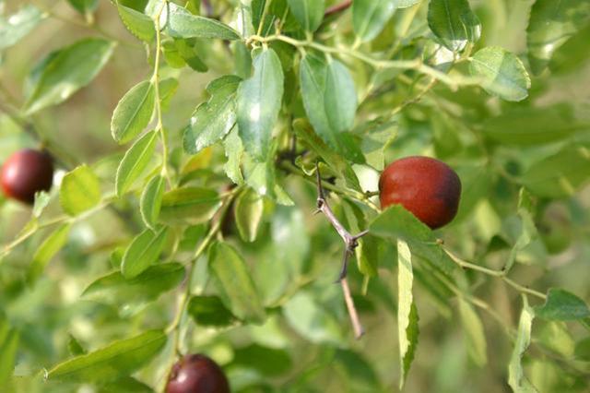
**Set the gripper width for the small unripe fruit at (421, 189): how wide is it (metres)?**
0.015

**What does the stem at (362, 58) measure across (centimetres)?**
0.2

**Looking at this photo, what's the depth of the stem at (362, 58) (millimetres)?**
325

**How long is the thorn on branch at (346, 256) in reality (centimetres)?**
4.5

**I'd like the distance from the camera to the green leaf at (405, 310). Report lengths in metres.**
0.325

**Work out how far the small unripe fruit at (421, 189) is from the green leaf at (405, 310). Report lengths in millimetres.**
34

